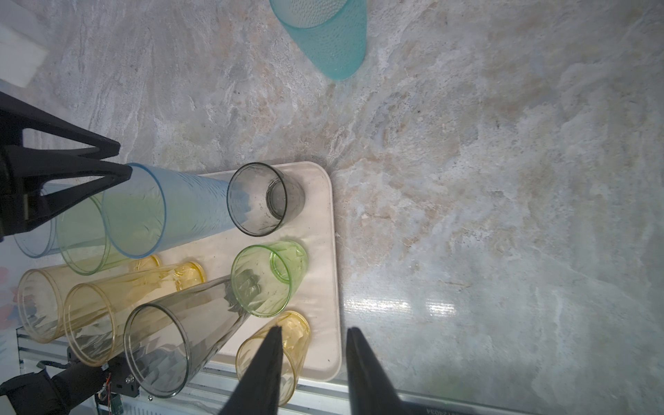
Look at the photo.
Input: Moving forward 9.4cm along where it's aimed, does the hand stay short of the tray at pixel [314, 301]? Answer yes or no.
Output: Yes.
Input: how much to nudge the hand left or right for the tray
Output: 0.6cm left.
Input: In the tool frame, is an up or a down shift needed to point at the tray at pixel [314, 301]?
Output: Down.
